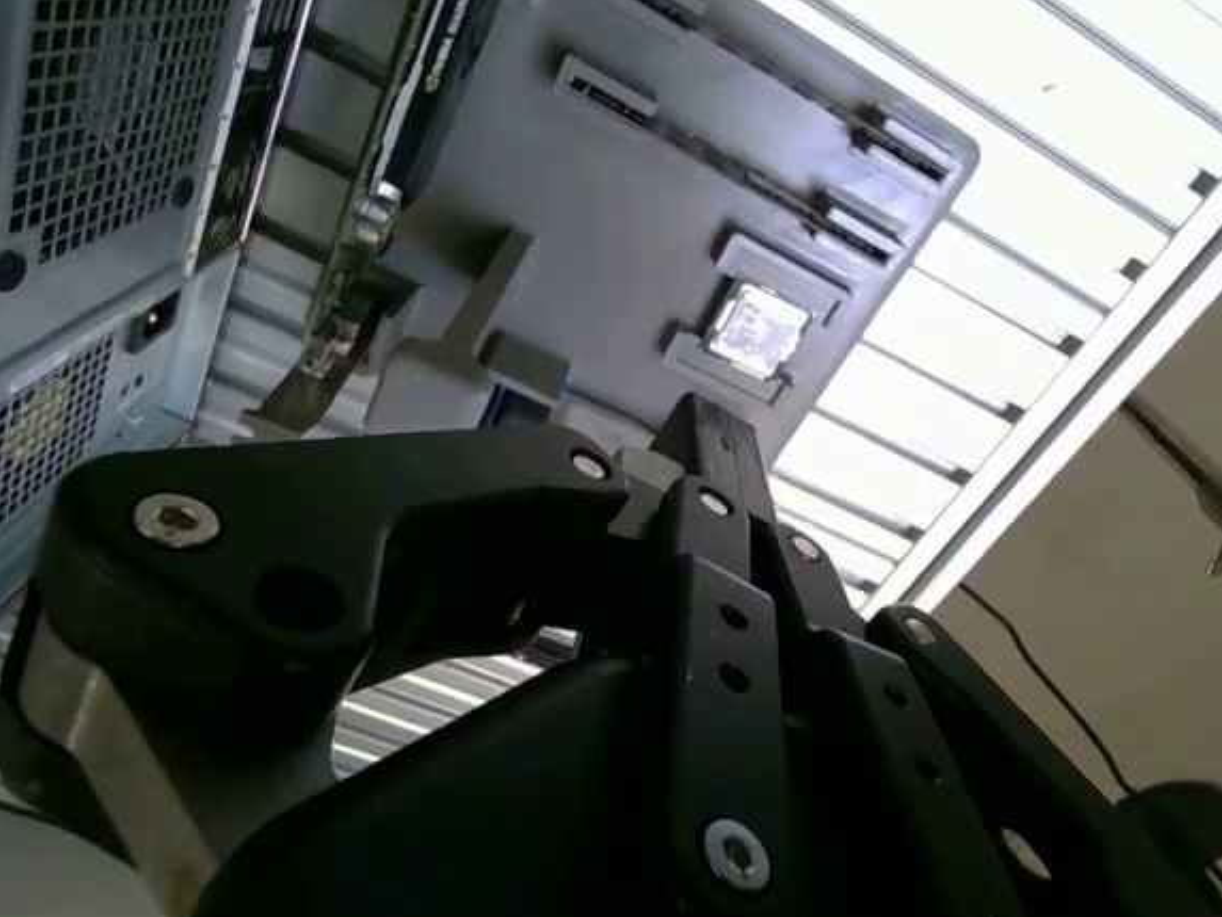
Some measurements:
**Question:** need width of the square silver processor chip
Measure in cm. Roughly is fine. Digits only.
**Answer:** 4

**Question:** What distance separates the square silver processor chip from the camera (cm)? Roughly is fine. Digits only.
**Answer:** 35

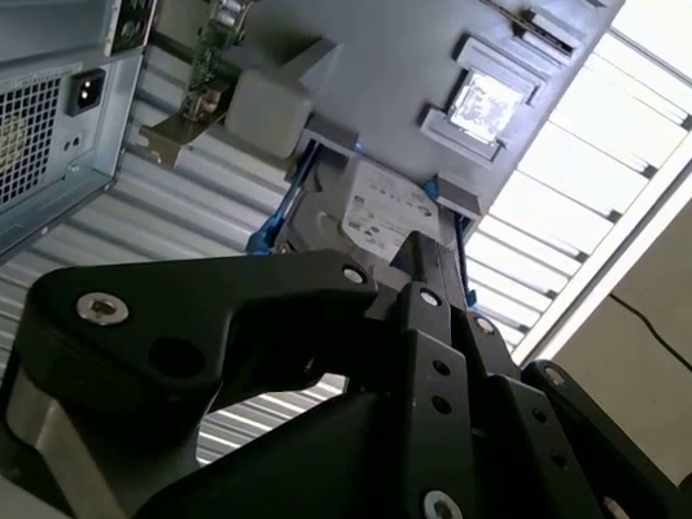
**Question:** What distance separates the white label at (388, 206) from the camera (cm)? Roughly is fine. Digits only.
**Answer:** 31

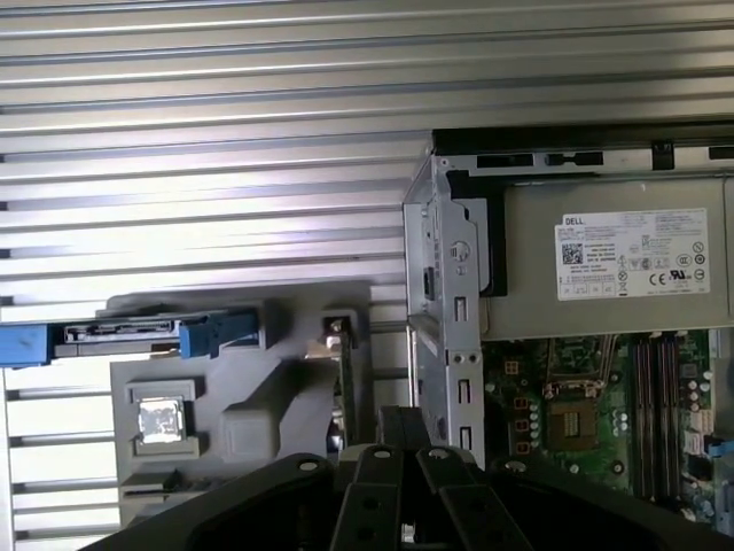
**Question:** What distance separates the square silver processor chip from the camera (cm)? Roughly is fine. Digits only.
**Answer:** 36

